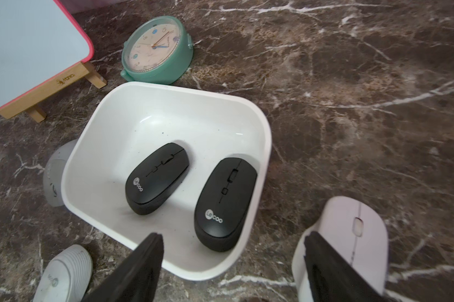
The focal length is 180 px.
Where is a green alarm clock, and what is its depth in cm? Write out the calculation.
Location: (157, 52)
Opposite edges: (124, 46), (193, 52)
Apparent size = √((193 − 124)² + (52 − 46)²) = 69 px
Physical size ≈ 12.9 cm
Distance from the camera = focal length × physical size ÷ apparent size = 180 × 12.9 ÷ 69 = 33.7 cm
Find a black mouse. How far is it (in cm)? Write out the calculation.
Location: (155, 178)
Opposite edges: (140, 162), (172, 192)
Apparent size = √((172 − 140)² + (192 − 162)²) = 44 px
Physical size ≈ 5.8 cm
Distance from the camera = focal length × physical size ÷ apparent size = 180 × 5.8 ÷ 44 = 23.7 cm
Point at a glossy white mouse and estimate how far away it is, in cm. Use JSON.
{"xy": [350, 225], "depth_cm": 16.7}
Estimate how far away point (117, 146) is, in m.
0.29
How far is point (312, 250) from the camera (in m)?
0.08
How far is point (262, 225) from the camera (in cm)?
20.9
